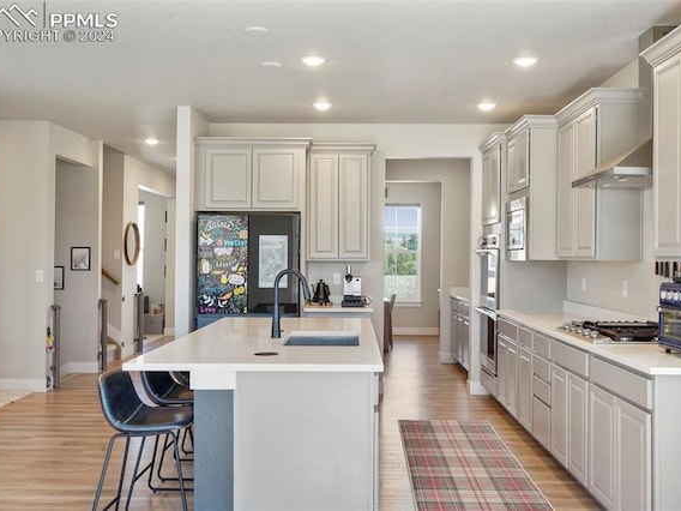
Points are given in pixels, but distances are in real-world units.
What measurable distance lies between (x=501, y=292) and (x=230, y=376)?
344 centimetres

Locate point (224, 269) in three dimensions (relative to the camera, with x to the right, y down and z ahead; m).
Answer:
(-1.04, 0.12, 5.60)

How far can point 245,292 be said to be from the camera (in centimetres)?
559

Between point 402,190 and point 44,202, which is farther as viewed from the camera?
point 402,190

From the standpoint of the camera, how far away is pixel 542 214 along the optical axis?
4.89m

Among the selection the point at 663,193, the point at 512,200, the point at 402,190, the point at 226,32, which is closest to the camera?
the point at 663,193

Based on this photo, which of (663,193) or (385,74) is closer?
(663,193)

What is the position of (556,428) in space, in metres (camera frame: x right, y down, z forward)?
(1.32, 1.06, 3.78)

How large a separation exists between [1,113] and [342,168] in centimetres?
328

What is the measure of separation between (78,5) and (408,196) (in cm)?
826

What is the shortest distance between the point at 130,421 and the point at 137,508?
689mm

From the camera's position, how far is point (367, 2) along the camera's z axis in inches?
129

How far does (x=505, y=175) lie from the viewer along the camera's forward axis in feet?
18.5

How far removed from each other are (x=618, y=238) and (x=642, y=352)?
4.16 feet

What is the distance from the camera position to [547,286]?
549 cm

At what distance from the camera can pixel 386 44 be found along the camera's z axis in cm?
393

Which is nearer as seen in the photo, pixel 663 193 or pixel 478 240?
pixel 663 193

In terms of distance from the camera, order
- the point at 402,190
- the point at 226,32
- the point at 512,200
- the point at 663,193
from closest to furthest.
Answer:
1. the point at 663,193
2. the point at 226,32
3. the point at 512,200
4. the point at 402,190

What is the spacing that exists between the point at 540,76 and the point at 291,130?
2672mm

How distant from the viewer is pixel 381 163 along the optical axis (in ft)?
20.8

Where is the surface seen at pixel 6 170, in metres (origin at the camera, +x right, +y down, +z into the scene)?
(-3.37, -0.85, 6.34)

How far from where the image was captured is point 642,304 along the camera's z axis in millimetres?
4067

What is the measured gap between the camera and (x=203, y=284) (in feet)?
18.3
